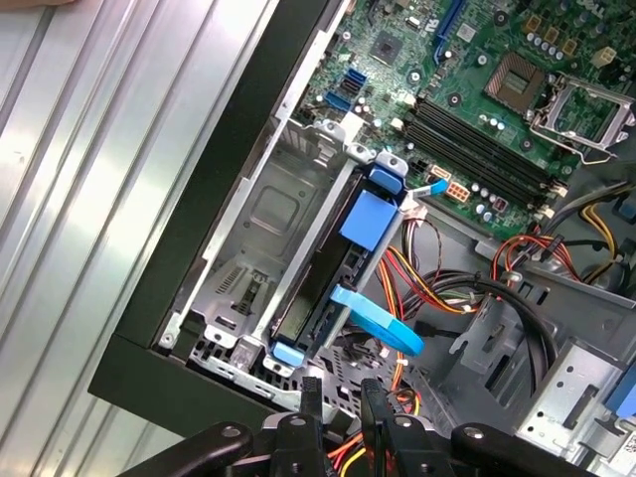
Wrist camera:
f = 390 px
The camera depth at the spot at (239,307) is 25.3 centimeters.
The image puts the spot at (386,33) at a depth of 32.0 centimeters.
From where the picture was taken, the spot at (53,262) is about 35.7 centimeters away.
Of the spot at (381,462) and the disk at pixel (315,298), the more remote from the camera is the disk at pixel (315,298).
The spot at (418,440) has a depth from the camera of 10.3 centimeters.
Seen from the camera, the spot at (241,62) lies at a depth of 34.2 centimeters.
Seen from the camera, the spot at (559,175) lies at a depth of 34.2 centimeters.
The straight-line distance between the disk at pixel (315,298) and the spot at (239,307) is 6.6 centimeters.
